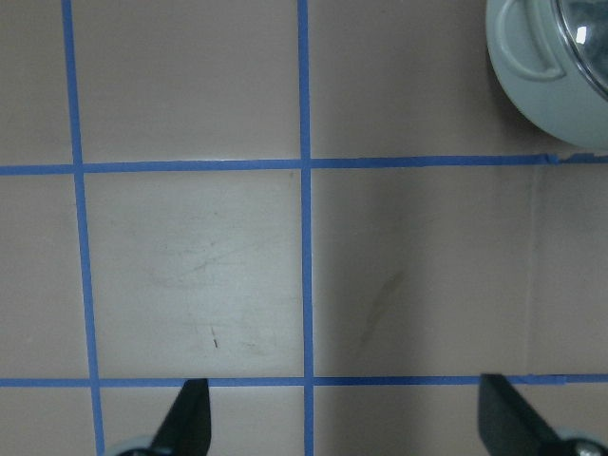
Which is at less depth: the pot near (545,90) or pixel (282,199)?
Pretty sure it's the pot near (545,90).

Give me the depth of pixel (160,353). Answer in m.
About 0.487 m from the camera.

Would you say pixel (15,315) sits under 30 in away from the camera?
yes

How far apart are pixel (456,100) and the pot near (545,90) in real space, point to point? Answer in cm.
10.4 cm

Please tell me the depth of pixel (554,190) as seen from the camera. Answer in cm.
45.3 cm from the camera.

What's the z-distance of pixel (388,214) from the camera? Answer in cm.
It's roughly 46.1 cm from the lens.

